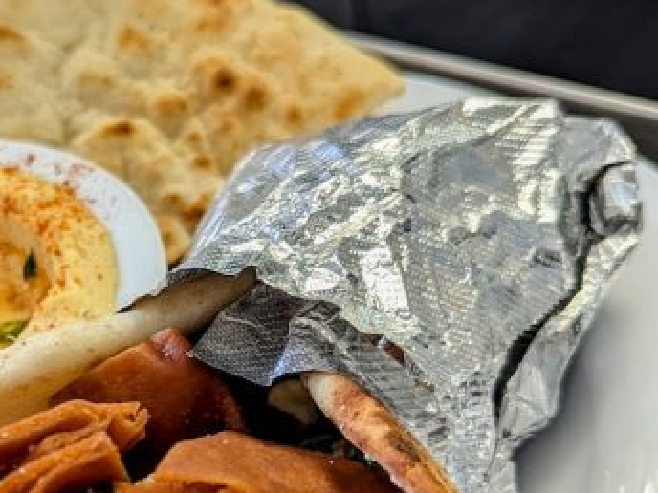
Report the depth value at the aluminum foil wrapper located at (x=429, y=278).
about 41 cm
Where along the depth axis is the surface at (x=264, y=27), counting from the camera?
about 52 cm
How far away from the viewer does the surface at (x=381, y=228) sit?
about 41 cm
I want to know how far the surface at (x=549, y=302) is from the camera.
about 42 cm
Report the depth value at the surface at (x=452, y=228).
about 42 cm
